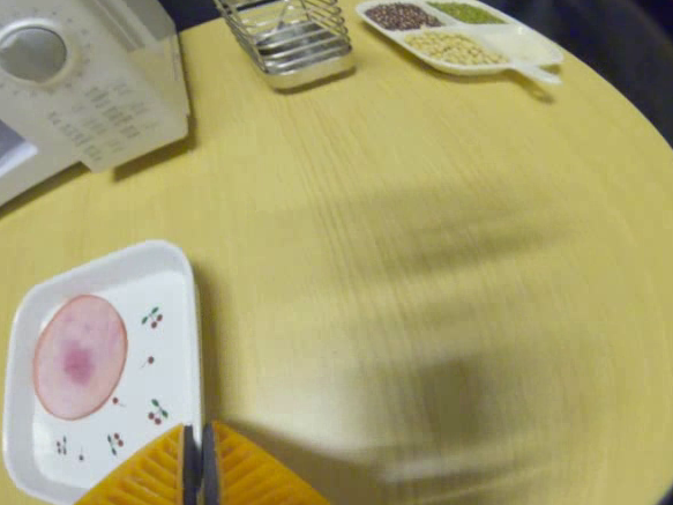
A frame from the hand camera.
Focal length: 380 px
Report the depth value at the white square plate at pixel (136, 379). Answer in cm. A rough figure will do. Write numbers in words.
Sixteen centimetres.

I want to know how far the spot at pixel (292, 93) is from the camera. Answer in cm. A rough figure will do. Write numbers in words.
Twenty-six centimetres.

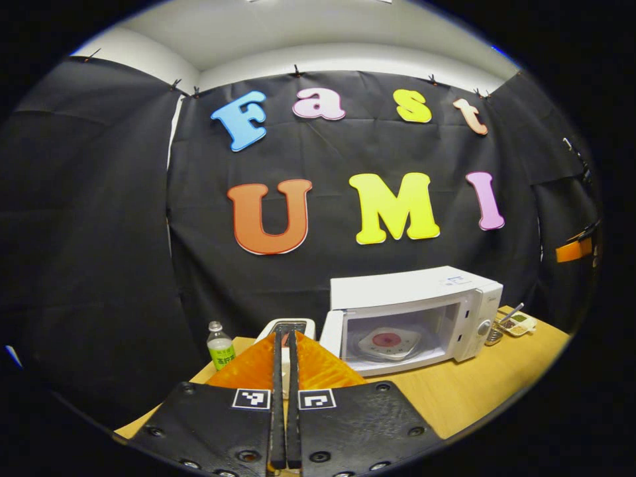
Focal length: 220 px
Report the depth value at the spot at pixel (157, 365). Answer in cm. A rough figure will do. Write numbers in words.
Forty-six centimetres.

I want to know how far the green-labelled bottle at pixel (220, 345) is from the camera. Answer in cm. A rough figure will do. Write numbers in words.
Thirty-five centimetres.

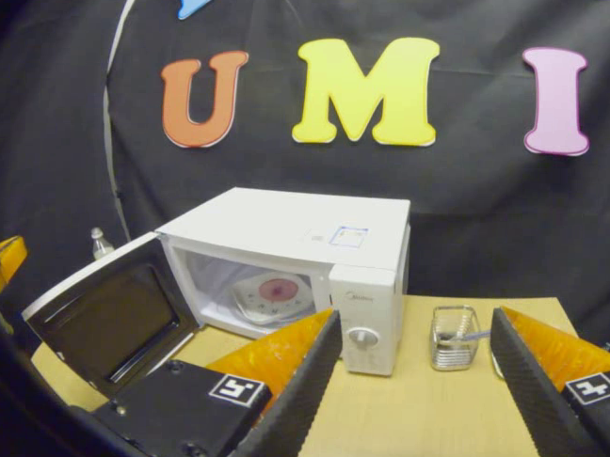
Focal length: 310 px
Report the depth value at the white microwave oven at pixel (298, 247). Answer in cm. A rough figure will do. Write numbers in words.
Forty-three centimetres.

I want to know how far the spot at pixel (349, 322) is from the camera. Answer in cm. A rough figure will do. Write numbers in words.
Thirty-nine centimetres.

